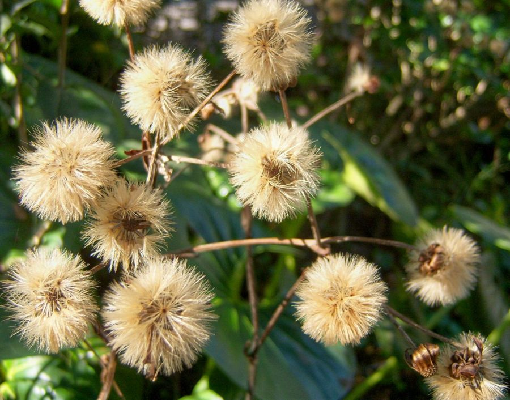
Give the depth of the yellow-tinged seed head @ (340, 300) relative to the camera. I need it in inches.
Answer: 6.0 inches
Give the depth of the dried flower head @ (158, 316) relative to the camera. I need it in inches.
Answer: 5.5 inches
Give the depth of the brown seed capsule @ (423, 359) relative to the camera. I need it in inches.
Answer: 6.1 inches
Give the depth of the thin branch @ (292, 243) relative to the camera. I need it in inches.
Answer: 6.7 inches
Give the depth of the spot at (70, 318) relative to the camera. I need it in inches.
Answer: 5.7 inches
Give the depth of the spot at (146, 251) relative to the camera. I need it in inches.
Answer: 5.9 inches
